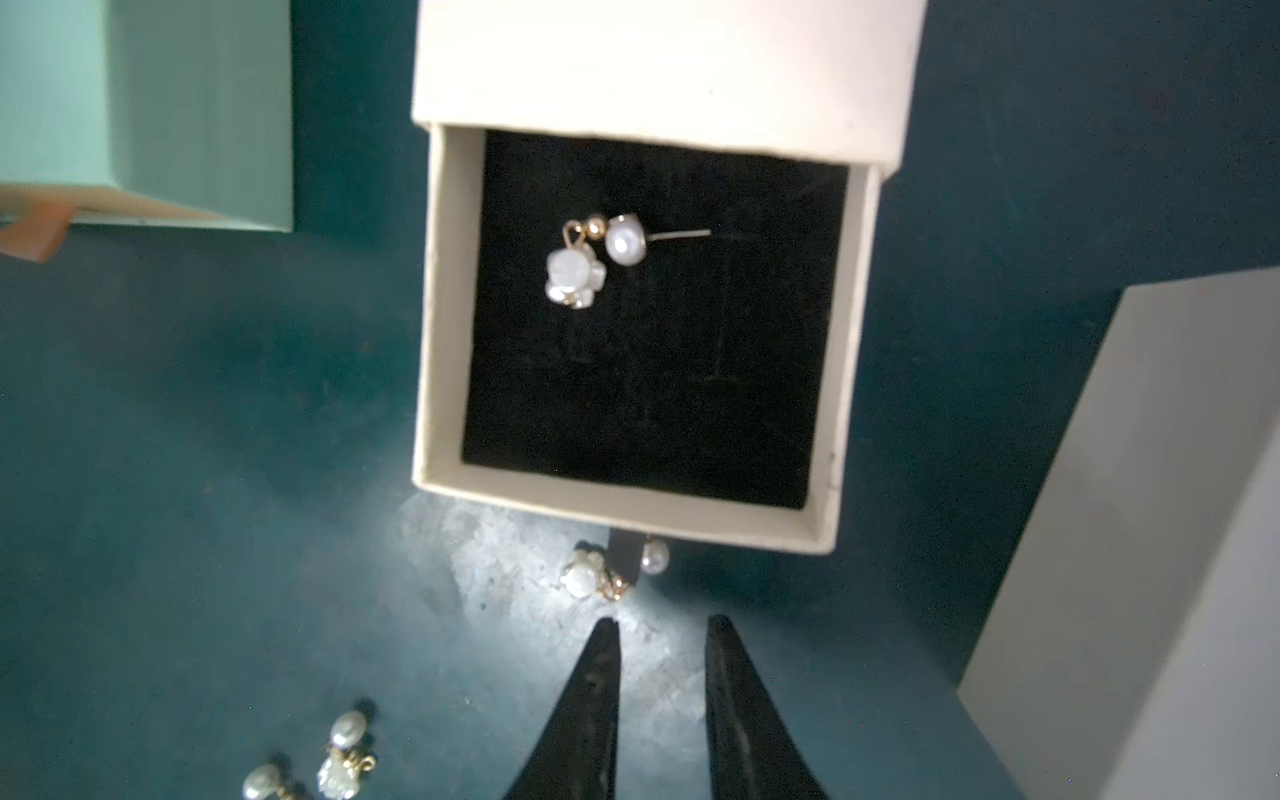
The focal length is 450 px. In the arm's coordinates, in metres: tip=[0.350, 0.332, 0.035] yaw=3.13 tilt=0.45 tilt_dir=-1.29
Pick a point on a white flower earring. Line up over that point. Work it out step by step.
White flower earring: at (575, 271)
Going straight down, the gripper lands at: (658, 600)
Error right in the image ~ -0.014 m
Error up in the image ~ 0.073 m
Image right, in the arm's axes = (cos(yaw), sin(yaw)) = (cos(3.13), sin(3.13)) = (-1.000, 0.012)
Image up, in the arm's axes = (-sin(yaw), cos(yaw)) = (-0.012, -1.000)
Move = error right * image right + error up * image up = -0.014 * (-1.000, 0.012) + 0.073 * (-0.012, -1.000) = (0.013, -0.073) m
Target = tip + move = (0.350, 0.332) + (0.013, -0.073) = (0.363, 0.259) m
Length of the move = sqrt(0.013**2 + (-0.073)**2) = 0.074 m
Lined up before the move (within 0.02 m)? 0.074 >= 0.02, so no
